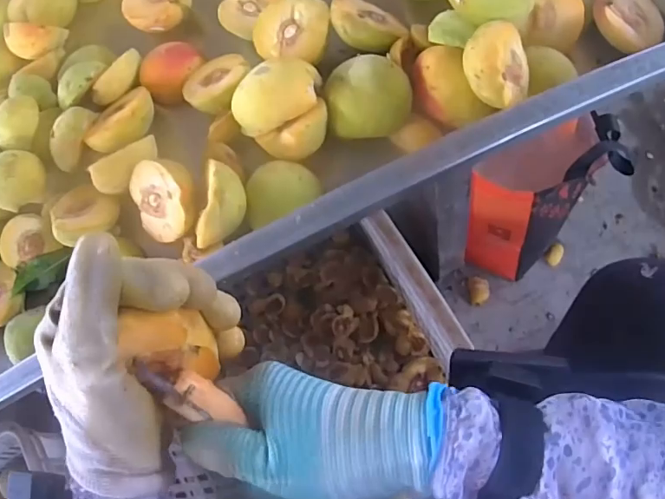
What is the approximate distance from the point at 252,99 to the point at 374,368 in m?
0.42

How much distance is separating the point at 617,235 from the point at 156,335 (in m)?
0.73

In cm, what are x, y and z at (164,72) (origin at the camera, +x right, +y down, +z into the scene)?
(-14.1, -15.9, 43.4)

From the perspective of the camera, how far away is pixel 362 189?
0.34 metres

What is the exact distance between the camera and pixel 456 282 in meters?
0.76

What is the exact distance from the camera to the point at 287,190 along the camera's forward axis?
1.203ft

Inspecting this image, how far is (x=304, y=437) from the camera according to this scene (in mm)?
235

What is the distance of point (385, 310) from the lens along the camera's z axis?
71.7 centimetres

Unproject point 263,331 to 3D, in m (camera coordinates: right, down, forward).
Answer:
(-0.100, 0.119, 0.769)

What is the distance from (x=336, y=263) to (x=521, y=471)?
575mm

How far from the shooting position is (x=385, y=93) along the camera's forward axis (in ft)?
1.21

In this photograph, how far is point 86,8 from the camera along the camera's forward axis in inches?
21.47

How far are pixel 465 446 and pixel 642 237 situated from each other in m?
0.67

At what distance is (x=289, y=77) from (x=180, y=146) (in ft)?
0.48

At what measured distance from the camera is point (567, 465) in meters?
0.22

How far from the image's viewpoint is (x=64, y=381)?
8.78 inches

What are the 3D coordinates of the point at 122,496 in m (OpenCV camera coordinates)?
(-0.107, 0.126, 0.238)
